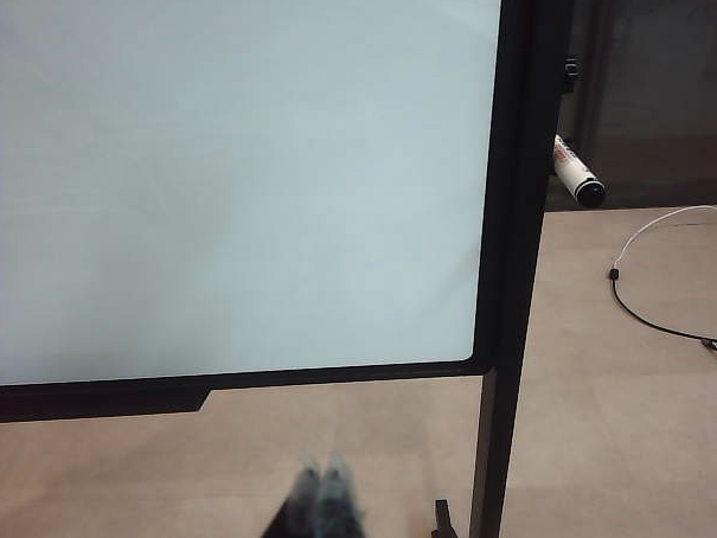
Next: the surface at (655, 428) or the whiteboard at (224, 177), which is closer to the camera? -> the whiteboard at (224, 177)
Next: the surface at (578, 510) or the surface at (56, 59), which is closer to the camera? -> the surface at (56, 59)
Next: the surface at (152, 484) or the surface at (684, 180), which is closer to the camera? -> the surface at (152, 484)
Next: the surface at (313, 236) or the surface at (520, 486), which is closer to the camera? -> the surface at (313, 236)
